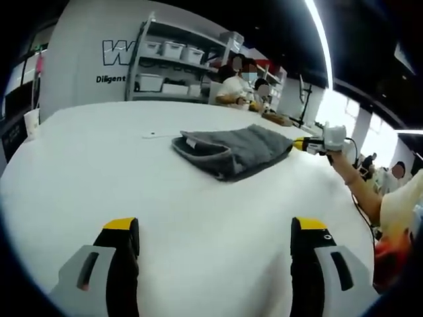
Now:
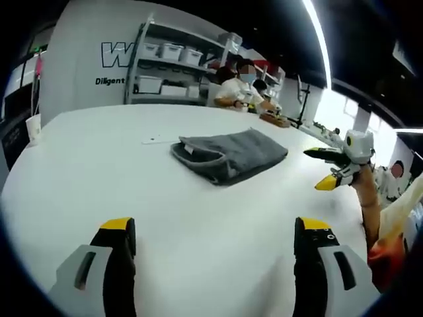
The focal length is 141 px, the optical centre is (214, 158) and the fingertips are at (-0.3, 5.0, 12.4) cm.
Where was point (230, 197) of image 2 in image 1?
[235, 194]
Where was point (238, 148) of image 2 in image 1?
[243, 144]
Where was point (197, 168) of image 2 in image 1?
[200, 163]
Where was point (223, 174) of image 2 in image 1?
[229, 170]
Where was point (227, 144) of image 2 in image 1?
[230, 139]
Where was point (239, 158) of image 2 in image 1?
[244, 153]
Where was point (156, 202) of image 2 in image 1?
[156, 198]
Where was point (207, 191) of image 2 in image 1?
[211, 187]
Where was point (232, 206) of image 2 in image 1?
[239, 203]
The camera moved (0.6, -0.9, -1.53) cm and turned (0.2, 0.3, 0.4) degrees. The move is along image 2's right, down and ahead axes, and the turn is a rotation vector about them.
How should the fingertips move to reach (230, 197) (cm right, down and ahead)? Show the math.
Same point in image 1: (235, 194)
Lens distortion: small
Without the rotation = (235, 194) rotated by (-0.2, -0.3, -0.4) degrees = (235, 194)
Shift in x = 235 - 230 = 5 px, too small to triangulate
Estimated depth ≈ 21.6 cm
Right of the camera ≈ 2.5 cm
Down from the camera ≈ 6.2 cm
From the fingertips = (right, down, depth) - fingertips = (2.5, 6.2, 21.6) - (-0.3, 5.0, 12.4) = (2.8, 1.2, 9.2) cm
Would closing now pinch that exact spot? no
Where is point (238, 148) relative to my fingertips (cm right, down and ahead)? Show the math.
Same point in image 1: (243, 144)
Lens distortion: small
Without the rotation = (243, 144) rotated by (-0.2, -0.3, -0.4) degrees = (242, 144)
Shift in x = 242 - 238 = 4 px, too small to triangulate
Estimated depth ≈ 33.5 cm
Right of the camera ≈ 5.9 cm
Down from the camera ≈ -2.3 cm
From the fingertips = (right, down, depth) - fingertips = (5.9, -2.3, 33.5) - (-0.3, 5.0, 12.4) = (6.2, -7.3, 21.1) cm
Would closing now pinch that exact spot? no
